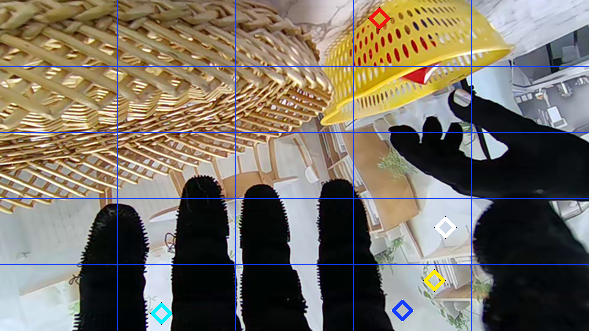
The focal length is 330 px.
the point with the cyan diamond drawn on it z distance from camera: 59.2 cm
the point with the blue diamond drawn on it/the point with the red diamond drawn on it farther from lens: the point with the blue diamond drawn on it
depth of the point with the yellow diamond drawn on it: 104.4 cm
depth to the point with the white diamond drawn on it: 109.9 cm
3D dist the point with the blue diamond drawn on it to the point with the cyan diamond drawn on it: 68.5 cm
